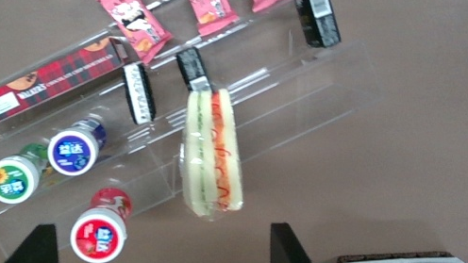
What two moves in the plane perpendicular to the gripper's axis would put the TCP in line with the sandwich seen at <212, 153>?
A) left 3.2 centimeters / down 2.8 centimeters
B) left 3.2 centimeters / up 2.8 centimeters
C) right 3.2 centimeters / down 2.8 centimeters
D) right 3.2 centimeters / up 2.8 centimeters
C
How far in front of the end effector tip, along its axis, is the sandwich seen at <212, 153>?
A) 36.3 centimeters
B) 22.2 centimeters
B
